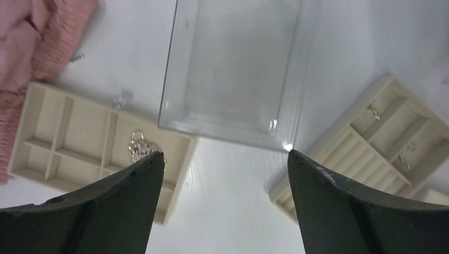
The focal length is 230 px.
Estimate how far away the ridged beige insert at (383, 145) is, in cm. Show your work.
True size ≈ 15.6 cm
Edge pixels: (346, 111), (424, 183)
Size in pixels = √((424 - 346)² + (183 - 111)²) = 106 px
Distance from the camera = focal length × true size / size in pixels = 230 × 15.6 / 106 = 33.8 cm
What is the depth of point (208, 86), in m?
0.32
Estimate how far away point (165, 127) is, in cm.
32.5
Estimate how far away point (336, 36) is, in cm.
30.8
